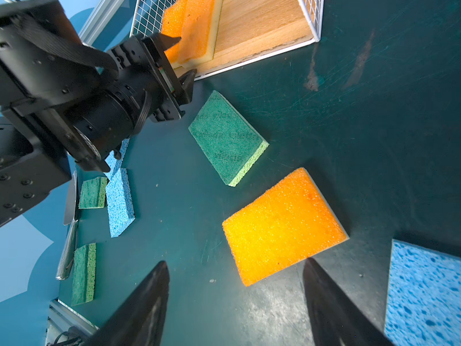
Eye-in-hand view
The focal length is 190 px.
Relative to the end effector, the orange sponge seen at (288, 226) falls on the right.
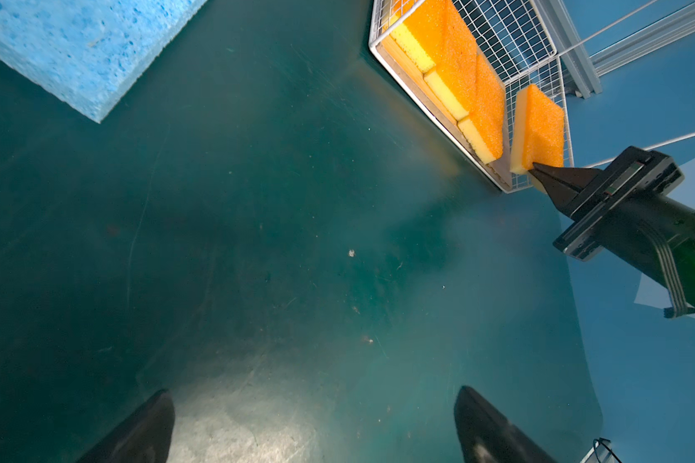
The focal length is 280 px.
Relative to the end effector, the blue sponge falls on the left.
